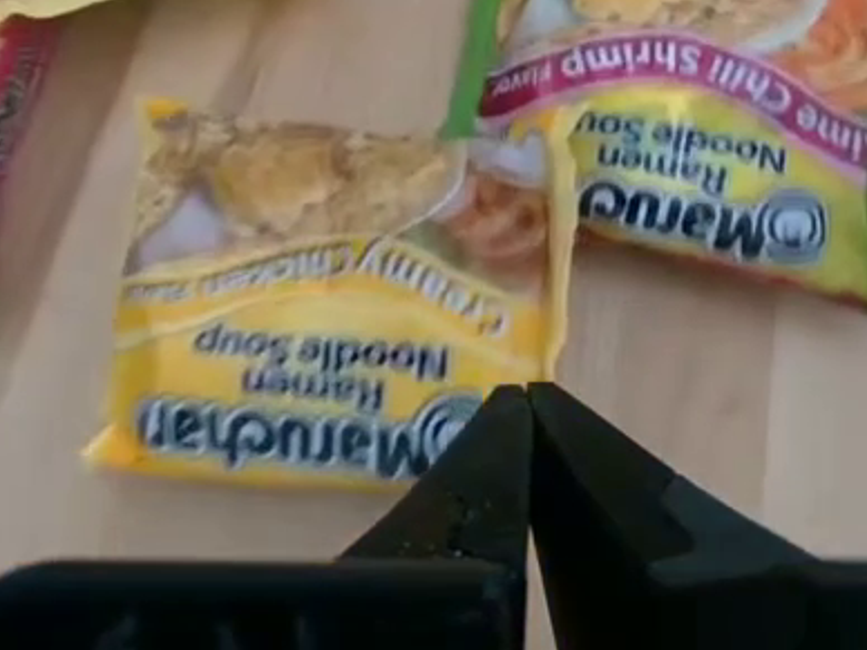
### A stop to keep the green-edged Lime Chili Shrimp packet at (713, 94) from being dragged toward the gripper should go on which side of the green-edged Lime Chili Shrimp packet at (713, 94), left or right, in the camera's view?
left

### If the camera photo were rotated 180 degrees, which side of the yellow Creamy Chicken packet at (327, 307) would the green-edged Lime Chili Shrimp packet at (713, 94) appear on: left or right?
left

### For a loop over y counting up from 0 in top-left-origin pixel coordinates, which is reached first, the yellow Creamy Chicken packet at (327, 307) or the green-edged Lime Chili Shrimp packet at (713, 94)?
the green-edged Lime Chili Shrimp packet

